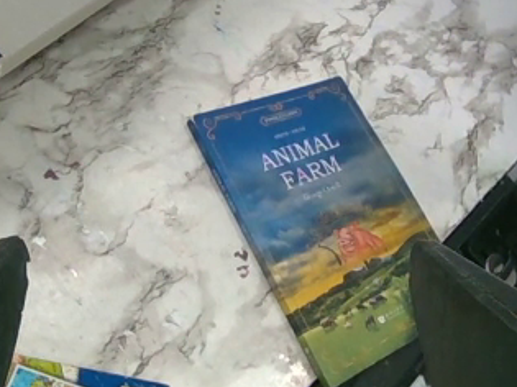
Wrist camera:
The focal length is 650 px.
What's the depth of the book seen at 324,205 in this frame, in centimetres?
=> 47 centimetres.
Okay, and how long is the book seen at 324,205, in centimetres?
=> 21 centimetres.
